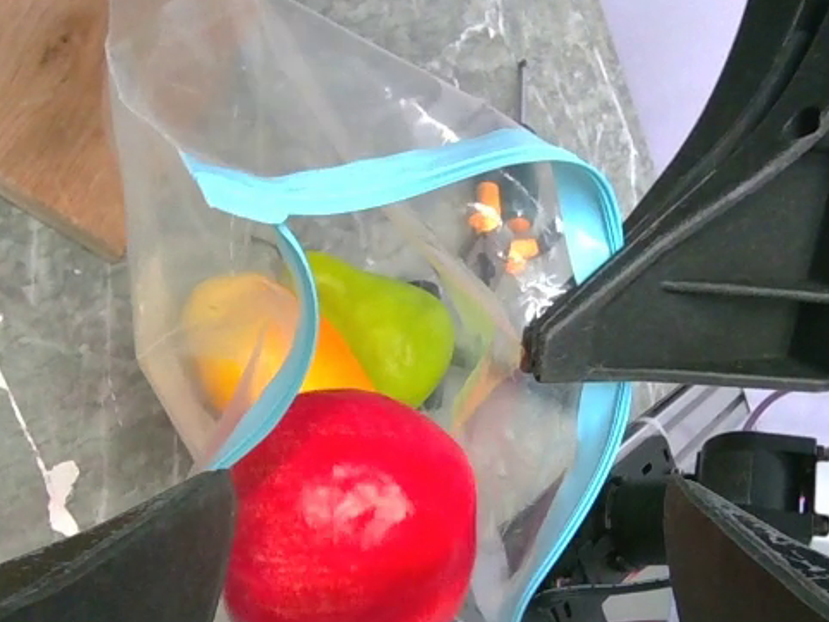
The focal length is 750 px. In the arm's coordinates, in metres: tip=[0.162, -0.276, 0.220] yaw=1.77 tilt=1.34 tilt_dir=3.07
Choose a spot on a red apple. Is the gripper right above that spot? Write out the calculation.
Red apple: pixel (344, 524)
Where the gripper would land: (387, 503)
Error right in the image ≈ -0.007 m
Error up in the image ≈ -0.006 m
Image right, in the arm's axes = (cos(yaw), sin(yaw)) = (cos(1.77), sin(1.77)) = (-0.198, 0.980)
Image up, in the arm's axes = (-sin(yaw), cos(yaw)) = (-0.980, -0.198)
Move = error right × image right + error up × image up = -0.007 × (-0.198, 0.980) + (-0.006) × (-0.980, -0.198) = (0.007, -0.006) m
New position = tip + move = (0.162, -0.276) + (0.007, -0.006) = (0.169, -0.282) m
Length of the move = √(0.007² + (-0.006)²) = 0.009 m
Lined up (within 0.02 m)? 0.009 < 0.02, so yes
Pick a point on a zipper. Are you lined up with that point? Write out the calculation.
Zipper: pixel (578, 203)
Where the gripper would land: (387, 503)
Error right in the image ≈ 0.016 m
Error up in the image ≈ 0.065 m
Image right, in the arm's axes = (cos(yaw), sin(yaw)) = (cos(1.77), sin(1.77)) = (-0.198, 0.980)
Image up, in the arm's axes = (-sin(yaw), cos(yaw)) = (-0.980, -0.198)
Move = error right × image right + error up × image up = 0.016 × (-0.198, 0.980) + 0.065 × (-0.980, -0.198) = (-0.067, 0.003) m
New position = tip + move = (0.162, -0.276) + (-0.067, 0.003) = (0.095, -0.273) m
Length of the move = √((-0.067)² + 0.003²) = 0.067 m
Lined up (within 0.02 m)? 0.067 ≥ 0.02, so no
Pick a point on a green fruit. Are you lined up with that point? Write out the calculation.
Green fruit: pixel (387, 322)
Where the gripper would land: (387, 503)
Error right in the image ≈ 0.091 m
Error up in the image ≈ 0.110 m
Image right, in the arm's axes = (cos(yaw), sin(yaw)) = (cos(1.77), sin(1.77)) = (-0.198, 0.980)
Image up, in the arm's axes = (-sin(yaw), cos(yaw)) = (-0.980, -0.198)
Move = error right × image right + error up × image up = 0.091 × (-0.198, 0.980) + 0.110 × (-0.980, -0.198) = (-0.126, 0.067) m
New position = tip + move = (0.162, -0.276) + (-0.126, 0.067) = (0.036, -0.209) m
Length of the move = √((-0.126)² + 0.067²) = 0.143 m
Lined up (within 0.02 m)? 0.143 ≥ 0.02, so no
